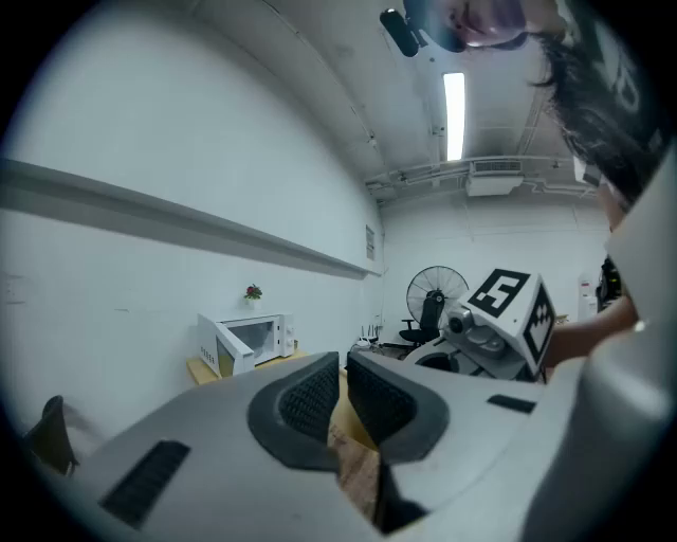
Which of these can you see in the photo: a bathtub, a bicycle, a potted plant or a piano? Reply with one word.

Plant

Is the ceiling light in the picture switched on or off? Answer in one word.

On

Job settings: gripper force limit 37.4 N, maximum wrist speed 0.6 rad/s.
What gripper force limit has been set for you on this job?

37.4 N

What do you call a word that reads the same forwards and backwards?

A palindrome

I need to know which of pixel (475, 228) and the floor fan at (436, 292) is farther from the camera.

Pixel (475, 228).

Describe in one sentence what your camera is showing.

A fisheye view past dark gripper fingers shows a white-walled room with an open microwave, a large fan, an office chair, and a person on the right beside a device with a black-and-white marker cube.

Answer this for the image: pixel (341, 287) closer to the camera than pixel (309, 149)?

No.

